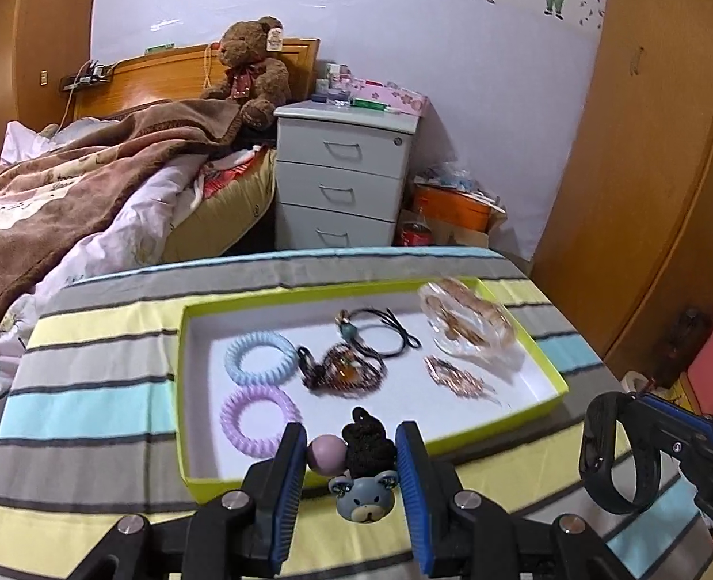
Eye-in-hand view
Question: Find the depth of the surface at (301, 231). I need it in cm.
Answer: 112.7 cm

Question: Distance from camera to the surface at (85, 472): does it exceed 9 cm?
Answer: Yes

Question: Of the surface at (221, 83) and the surface at (93, 351), which has the smaller depth?
Answer: The surface at (93, 351)

Question: the depth at the surface at (146, 466) in cm?
Answer: 17.3 cm

Question: How far is the surface at (221, 83) to the surface at (537, 495) in cm?
Answer: 136.0 cm

